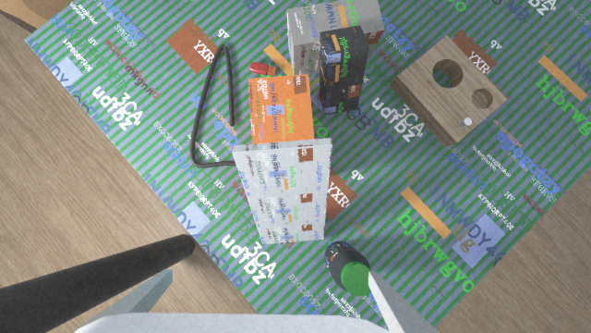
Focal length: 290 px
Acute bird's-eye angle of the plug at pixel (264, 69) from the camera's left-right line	13 deg
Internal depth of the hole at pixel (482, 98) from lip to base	12 mm
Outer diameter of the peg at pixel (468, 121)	10 mm
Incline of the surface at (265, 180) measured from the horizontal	59 deg
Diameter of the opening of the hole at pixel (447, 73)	42 mm
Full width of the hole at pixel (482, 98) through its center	29 mm
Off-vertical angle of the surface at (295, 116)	90 deg
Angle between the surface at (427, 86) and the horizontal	0 deg
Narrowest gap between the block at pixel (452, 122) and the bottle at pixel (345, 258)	195 mm
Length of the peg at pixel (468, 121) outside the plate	20 mm
